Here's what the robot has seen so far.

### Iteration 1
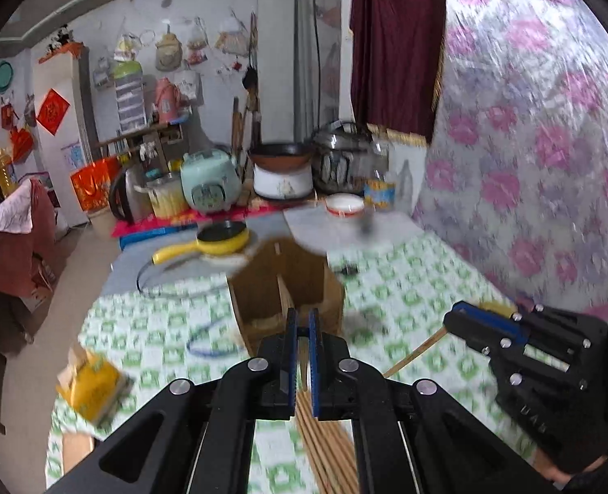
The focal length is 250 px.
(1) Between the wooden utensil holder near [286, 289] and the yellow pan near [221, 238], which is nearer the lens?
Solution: the wooden utensil holder

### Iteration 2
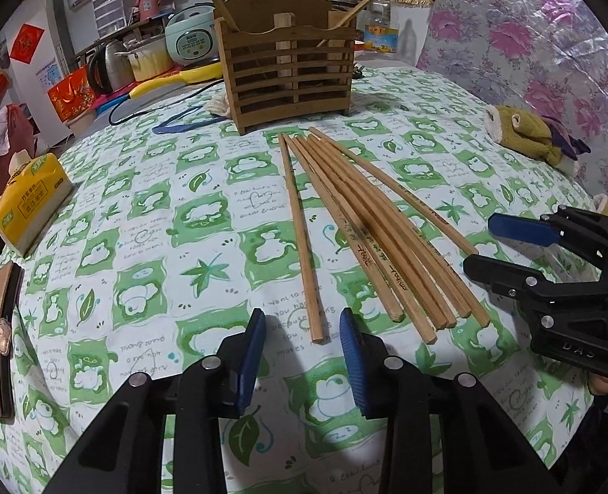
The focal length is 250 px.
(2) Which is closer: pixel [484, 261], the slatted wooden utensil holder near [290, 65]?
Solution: pixel [484, 261]

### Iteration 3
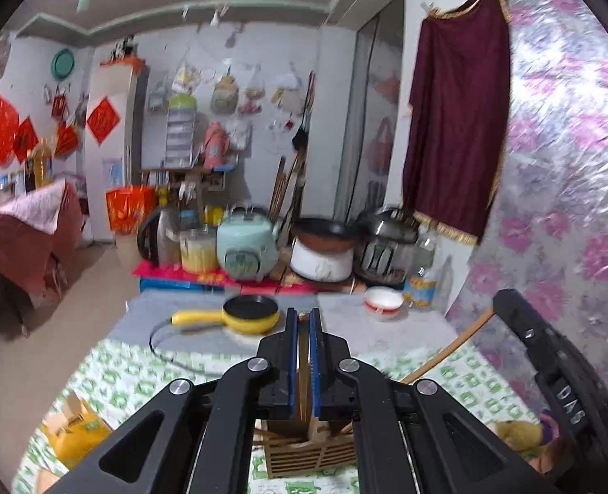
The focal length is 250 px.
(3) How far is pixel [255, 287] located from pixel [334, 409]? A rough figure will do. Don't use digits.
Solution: eighty centimetres
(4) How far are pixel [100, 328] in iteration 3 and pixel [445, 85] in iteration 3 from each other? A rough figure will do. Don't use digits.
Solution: two hundred two centimetres
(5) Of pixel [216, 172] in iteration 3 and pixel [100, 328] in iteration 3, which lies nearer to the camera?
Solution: pixel [100, 328] in iteration 3
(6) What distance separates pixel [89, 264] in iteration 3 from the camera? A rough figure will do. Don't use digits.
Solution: one hundred fifty-eight centimetres
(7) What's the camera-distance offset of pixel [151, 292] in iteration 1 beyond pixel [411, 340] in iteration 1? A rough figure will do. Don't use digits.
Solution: thirteen centimetres
